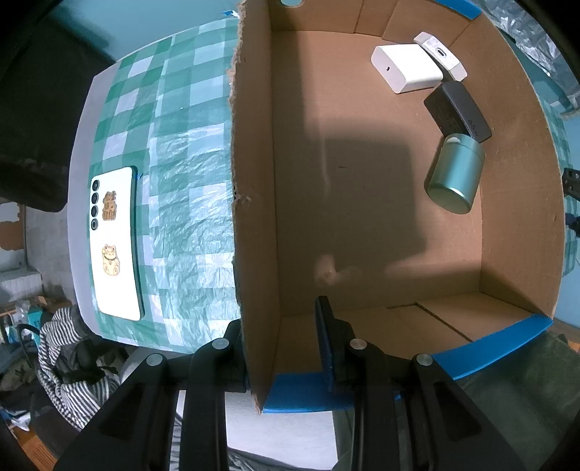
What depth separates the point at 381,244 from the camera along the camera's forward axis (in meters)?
0.177

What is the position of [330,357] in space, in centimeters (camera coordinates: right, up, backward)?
(1.6, -4.3, -7.5)

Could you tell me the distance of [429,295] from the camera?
0.179 meters

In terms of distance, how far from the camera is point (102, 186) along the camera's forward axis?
6.97 inches

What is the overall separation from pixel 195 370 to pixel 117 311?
0.206 meters

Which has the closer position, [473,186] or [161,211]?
[473,186]

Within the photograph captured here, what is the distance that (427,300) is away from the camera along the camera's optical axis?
6.96 inches

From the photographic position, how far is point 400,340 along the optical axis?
0.122 meters

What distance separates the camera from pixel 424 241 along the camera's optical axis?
6.92 inches

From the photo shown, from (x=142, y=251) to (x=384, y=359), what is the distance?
21.7 centimetres

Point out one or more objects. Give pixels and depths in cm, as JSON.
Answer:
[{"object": "brown cardboard box wall", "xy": [250, 217], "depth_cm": 8.4}]

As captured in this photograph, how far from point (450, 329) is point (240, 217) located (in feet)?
0.519

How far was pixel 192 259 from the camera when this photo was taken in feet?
0.609

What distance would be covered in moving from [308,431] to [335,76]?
0.768 m

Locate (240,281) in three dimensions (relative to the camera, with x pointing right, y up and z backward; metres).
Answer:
(-0.015, -0.012, -0.070)

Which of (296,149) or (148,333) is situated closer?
(296,149)

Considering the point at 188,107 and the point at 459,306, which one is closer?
the point at 459,306

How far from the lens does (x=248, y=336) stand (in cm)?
7.4
